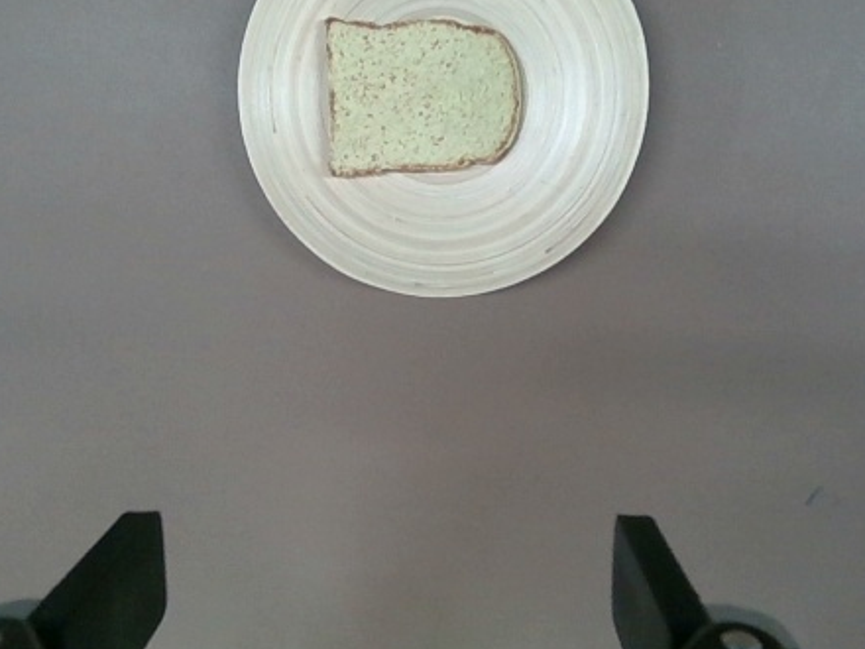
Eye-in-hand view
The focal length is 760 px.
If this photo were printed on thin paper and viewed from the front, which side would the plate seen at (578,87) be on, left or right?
Right.
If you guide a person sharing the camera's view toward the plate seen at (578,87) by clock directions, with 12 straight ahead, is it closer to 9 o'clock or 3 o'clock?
3 o'clock.
